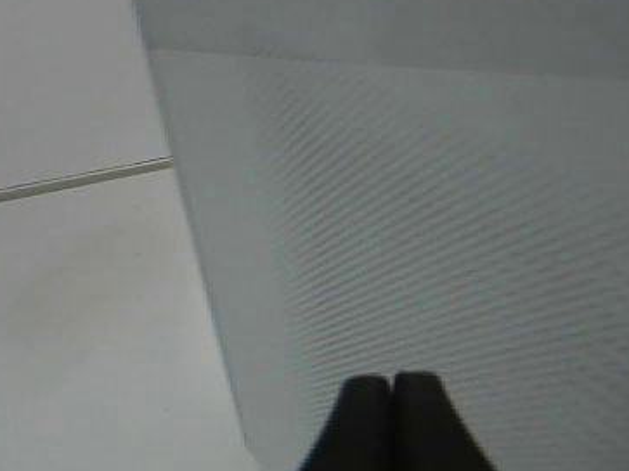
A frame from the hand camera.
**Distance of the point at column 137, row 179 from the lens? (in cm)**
55.6

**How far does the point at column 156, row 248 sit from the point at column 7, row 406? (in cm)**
11.9

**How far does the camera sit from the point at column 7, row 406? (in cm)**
41.4

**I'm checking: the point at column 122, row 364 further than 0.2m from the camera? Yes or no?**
yes

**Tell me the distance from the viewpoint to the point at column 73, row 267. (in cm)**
49.2

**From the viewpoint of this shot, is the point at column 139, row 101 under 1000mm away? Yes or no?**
yes

